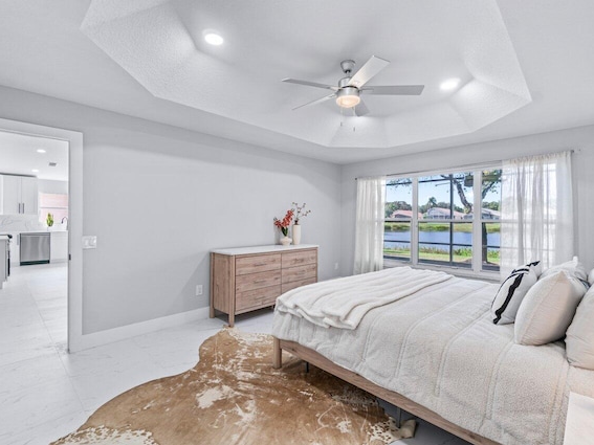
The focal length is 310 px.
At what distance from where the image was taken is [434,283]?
2.90 m

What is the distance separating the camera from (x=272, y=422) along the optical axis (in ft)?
6.36

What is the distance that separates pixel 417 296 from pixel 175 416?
6.26ft

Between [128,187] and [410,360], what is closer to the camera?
[410,360]

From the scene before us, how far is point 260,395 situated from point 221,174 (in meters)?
2.80

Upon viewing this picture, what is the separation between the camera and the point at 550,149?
12.3 feet

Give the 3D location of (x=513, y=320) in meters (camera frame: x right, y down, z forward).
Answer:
(1.29, 0.59, 1.84)

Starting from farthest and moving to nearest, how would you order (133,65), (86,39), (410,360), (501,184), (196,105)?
(501,184)
(196,105)
(133,65)
(86,39)
(410,360)

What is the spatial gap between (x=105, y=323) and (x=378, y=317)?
9.19 feet

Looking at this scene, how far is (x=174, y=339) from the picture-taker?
329 centimetres

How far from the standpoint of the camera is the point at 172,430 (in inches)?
73.6

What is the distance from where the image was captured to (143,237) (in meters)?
3.45

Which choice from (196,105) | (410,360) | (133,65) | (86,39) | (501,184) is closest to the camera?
(410,360)

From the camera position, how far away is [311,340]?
2.22 metres

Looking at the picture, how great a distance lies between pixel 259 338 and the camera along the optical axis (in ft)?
10.9

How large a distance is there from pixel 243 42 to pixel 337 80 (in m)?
0.98

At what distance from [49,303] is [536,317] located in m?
5.83

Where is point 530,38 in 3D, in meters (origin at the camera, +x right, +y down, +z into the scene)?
(1.41, -1.12, 1.87)

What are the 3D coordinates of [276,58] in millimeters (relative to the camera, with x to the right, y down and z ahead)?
(-177, -1391, 2622)

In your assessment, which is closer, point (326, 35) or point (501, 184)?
point (326, 35)

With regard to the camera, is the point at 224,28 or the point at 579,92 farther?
the point at 579,92

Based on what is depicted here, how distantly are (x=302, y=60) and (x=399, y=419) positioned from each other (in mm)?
2761

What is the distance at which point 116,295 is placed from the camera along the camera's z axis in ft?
10.7
